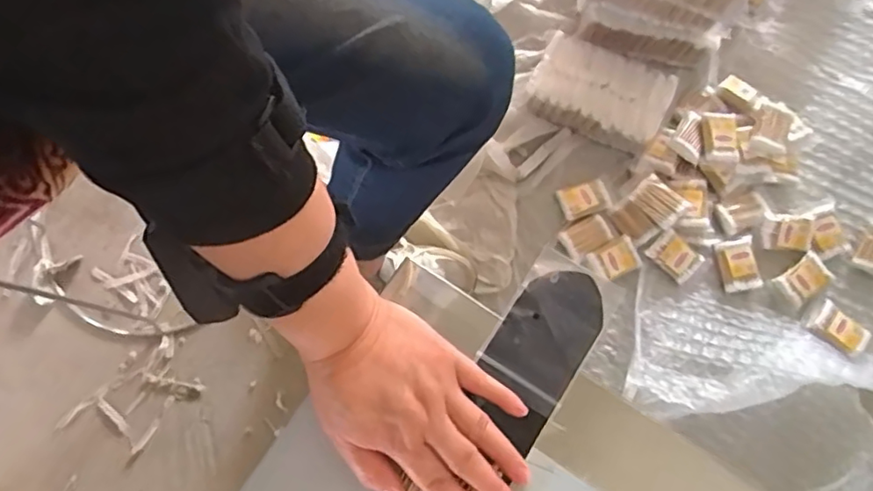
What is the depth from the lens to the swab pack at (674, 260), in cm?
88.2
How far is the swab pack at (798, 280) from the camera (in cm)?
87.3
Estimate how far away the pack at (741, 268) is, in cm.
89.0
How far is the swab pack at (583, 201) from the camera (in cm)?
90.3
